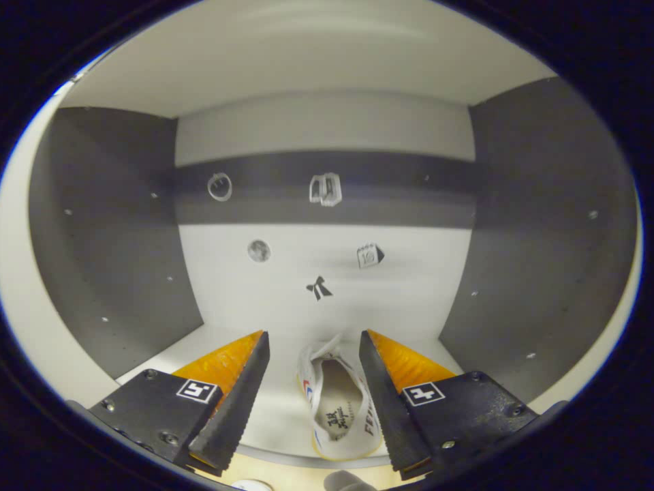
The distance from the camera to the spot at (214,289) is 0.369 metres.
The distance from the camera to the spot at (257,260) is 0.342 metres.
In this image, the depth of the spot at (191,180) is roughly 0.305 metres.
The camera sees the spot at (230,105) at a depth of 0.260 metres.
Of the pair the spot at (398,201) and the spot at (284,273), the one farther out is the spot at (284,273).
